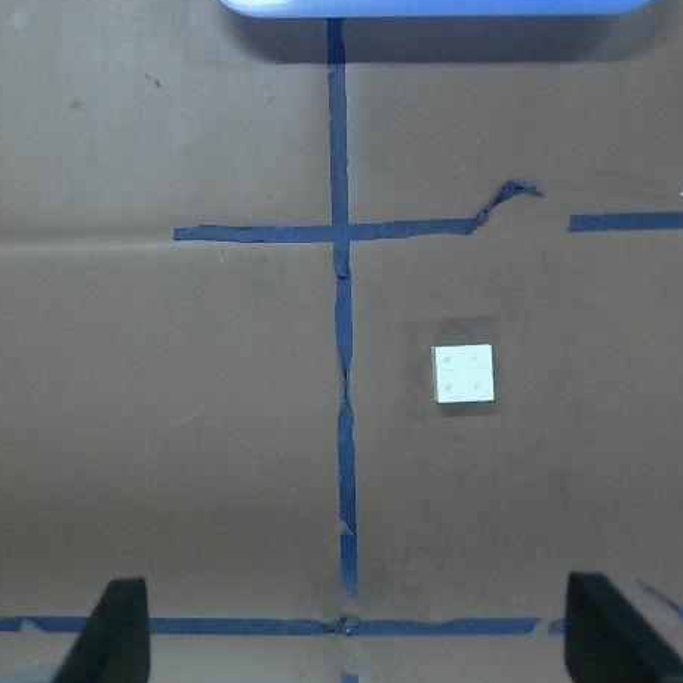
Ignoring sideways offset, the white block seen at x=462, y=366 is ahead of the fingertips along the gripper's axis by 24 cm.
The horizontal offset in the image from the tool tip to the white block seen at x=462, y=366 is 8 cm to the right.
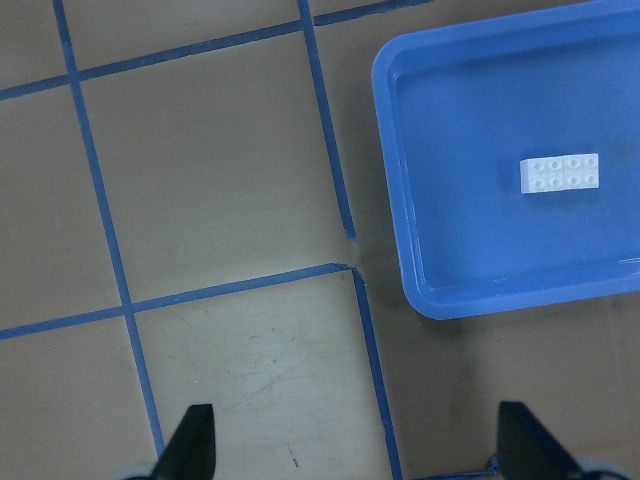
Ignoring sideways offset, the white block seen at x=565, y=172 is ahead of the fingertips along the gripper's axis by 28 cm.
The horizontal offset in the image from the tool tip to the large shallow blue plastic tray seen at x=478, y=97 is 14 cm to the right.
